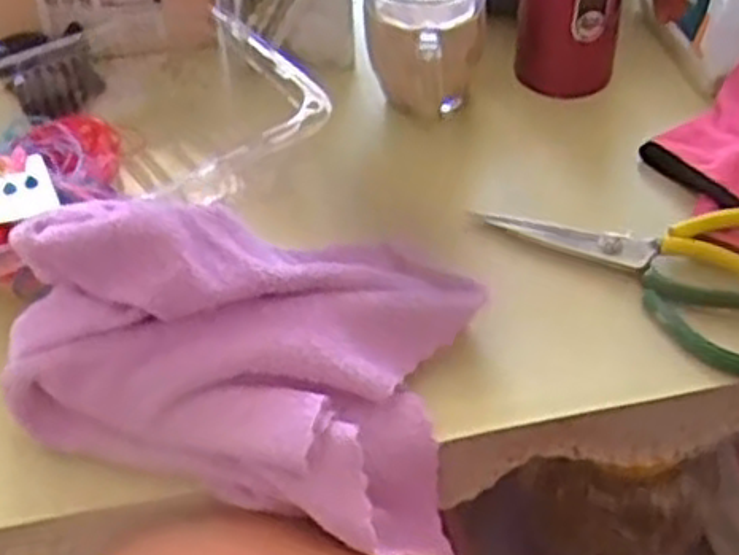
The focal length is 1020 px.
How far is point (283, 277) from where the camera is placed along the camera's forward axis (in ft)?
1.61

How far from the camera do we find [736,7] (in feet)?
2.09

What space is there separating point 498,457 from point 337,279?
125mm

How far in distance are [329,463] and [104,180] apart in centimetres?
23.3

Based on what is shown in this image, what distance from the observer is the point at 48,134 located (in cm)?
60.1

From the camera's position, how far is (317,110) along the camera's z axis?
0.58m

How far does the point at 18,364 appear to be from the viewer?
48.2cm

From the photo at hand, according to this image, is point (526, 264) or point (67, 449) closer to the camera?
point (67, 449)

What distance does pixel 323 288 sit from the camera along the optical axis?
0.50 metres

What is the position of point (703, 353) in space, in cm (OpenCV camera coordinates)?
(17.3, 4.0, 51.9)

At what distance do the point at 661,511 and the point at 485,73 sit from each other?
0.35 meters

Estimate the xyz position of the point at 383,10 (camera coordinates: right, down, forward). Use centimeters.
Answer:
(0.9, -16.2, 61.2)

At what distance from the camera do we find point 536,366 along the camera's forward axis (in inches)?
20.61

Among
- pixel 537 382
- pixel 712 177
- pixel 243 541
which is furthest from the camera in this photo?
pixel 712 177

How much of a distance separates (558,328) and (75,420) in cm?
24.3

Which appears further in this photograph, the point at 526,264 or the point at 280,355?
the point at 526,264

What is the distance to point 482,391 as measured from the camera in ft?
1.69

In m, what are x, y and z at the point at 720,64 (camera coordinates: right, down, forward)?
(0.238, -0.144, 0.665)

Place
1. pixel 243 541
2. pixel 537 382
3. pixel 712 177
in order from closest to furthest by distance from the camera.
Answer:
pixel 243 541
pixel 537 382
pixel 712 177

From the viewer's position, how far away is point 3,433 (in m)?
0.51

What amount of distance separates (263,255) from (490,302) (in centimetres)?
12.5

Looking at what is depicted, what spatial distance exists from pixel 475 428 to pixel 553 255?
5.06 inches

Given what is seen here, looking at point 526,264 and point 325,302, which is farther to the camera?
point 526,264
